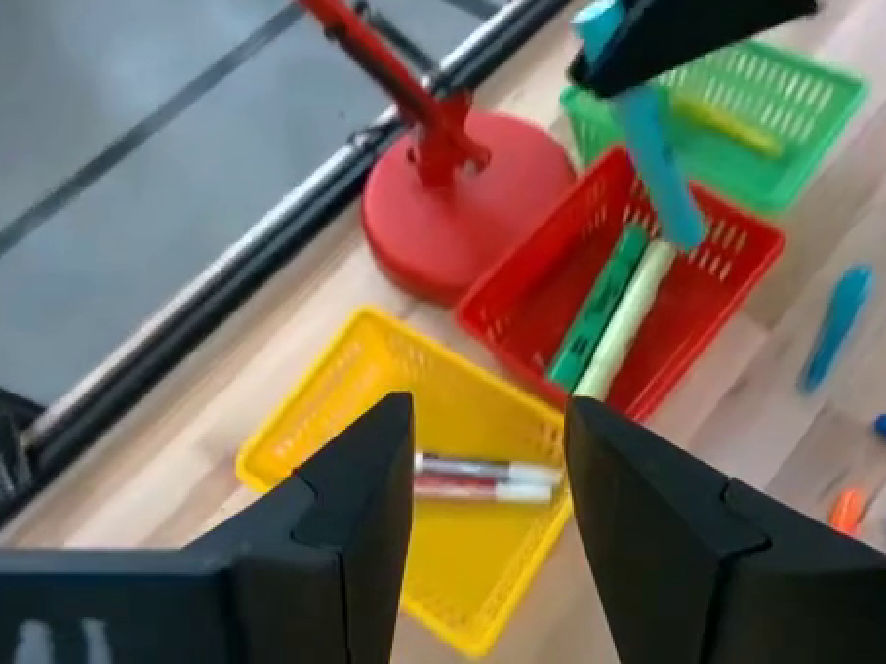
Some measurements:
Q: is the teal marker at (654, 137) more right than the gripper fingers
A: Yes
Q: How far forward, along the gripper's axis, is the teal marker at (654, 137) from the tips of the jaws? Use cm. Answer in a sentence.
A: Along the gripper's pointing direction, the teal marker at (654, 137) lies ahead of the fingertips by 18.2 cm.
